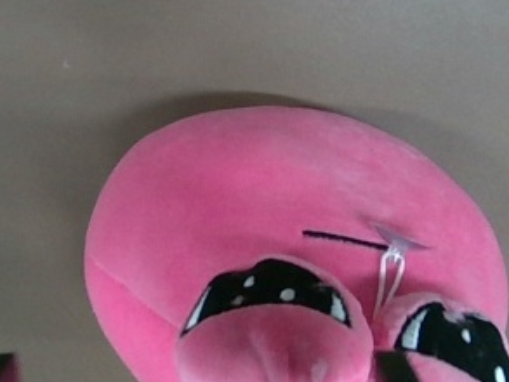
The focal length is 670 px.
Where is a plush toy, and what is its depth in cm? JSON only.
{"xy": [273, 245], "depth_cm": 23.3}
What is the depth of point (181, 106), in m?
0.351
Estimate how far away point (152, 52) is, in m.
0.344
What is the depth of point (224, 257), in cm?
23.2
